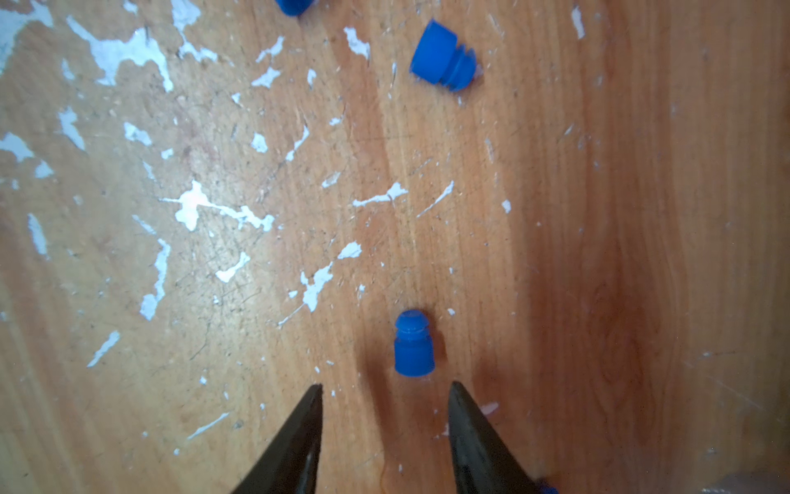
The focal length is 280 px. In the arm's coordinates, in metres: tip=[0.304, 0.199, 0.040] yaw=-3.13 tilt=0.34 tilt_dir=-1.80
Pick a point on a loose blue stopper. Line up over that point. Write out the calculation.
Loose blue stopper: pixel (414, 344)
Where the gripper would land: (383, 355)
Offset right in the picture ≈ 0.012 m
Offset up in the picture ≈ 0.011 m
Picture right, in the arm's axes = (cos(yaw), sin(yaw)) = (cos(-3.13), sin(-3.13)) = (-1.000, -0.012)
Picture up, in the arm's axes = (-sin(yaw), cos(yaw)) = (0.012, -1.000)
Move = offset right × picture right + offset up × picture up = 0.012 × (-1.000, -0.012) + 0.011 × (0.012, -1.000) = (-0.012, -0.011) m
Target = tip + move = (0.304, 0.199) + (-0.012, -0.011) = (0.292, 0.188) m
Distance to move = √((-0.012)² + (-0.011)²) = 0.016 m
Lined up before moving (within 0.02 m)? 0.016 < 0.02, so yes
